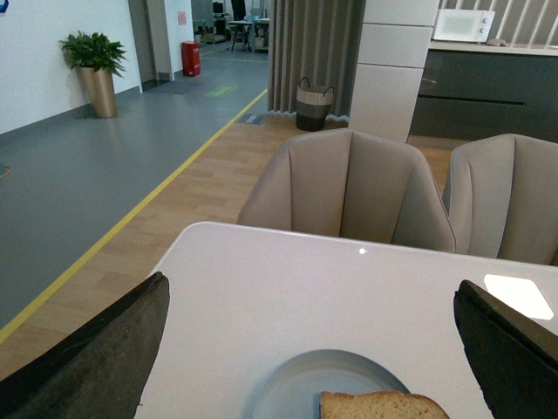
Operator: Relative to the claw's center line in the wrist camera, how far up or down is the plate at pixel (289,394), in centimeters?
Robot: 33.7 cm down
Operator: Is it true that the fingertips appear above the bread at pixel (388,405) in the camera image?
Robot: yes
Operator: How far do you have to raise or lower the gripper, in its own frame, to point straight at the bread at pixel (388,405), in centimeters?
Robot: 32.1 cm down
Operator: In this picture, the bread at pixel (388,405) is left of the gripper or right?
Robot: right
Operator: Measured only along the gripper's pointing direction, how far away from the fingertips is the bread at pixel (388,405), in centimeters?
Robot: 15.8 cm
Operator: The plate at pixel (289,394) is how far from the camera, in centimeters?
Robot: 42.7 cm
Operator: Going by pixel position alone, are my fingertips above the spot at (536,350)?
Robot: yes
